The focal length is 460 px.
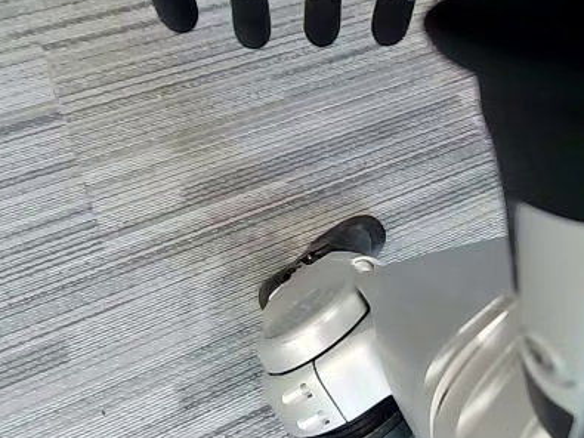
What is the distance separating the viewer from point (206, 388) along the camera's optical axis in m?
0.563

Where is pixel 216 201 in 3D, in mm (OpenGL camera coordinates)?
(-98, 22, -602)

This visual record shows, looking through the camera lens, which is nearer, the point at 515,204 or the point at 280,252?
the point at 515,204

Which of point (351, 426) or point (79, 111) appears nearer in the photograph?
point (351, 426)

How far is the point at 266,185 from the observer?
24.18 inches

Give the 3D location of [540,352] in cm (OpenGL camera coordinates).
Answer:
(5.9, -3.2, -11.1)

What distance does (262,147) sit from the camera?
0.624 m

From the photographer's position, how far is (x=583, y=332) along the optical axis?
0.296 ft

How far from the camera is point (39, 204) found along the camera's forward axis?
576 millimetres

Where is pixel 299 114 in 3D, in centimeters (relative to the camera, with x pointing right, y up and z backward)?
(1.0, 14.7, -64.1)

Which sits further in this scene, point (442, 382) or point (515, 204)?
point (442, 382)

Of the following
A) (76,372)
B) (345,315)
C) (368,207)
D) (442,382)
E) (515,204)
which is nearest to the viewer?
(515,204)

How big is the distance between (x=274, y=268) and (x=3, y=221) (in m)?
0.330

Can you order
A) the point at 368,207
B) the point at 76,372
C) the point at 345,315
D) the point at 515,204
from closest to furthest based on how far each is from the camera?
the point at 515,204 → the point at 345,315 → the point at 76,372 → the point at 368,207

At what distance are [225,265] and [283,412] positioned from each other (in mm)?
304

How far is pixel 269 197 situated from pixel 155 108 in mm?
193

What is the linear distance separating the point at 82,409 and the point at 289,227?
12.48 inches

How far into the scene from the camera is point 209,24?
2.133 feet

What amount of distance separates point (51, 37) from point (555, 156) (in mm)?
699

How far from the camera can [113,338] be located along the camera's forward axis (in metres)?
0.560

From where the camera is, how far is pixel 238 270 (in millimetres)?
590

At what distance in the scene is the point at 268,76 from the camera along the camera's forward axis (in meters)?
0.646
